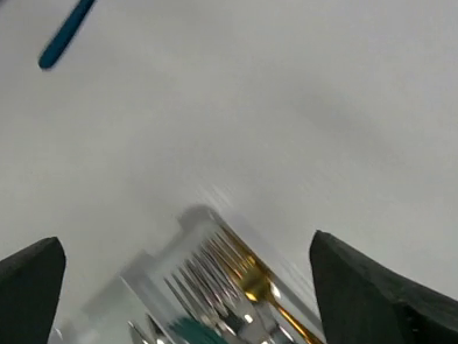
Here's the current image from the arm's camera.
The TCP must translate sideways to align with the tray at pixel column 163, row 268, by 2.3cm left.
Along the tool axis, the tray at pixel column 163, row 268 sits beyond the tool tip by 9.2cm.
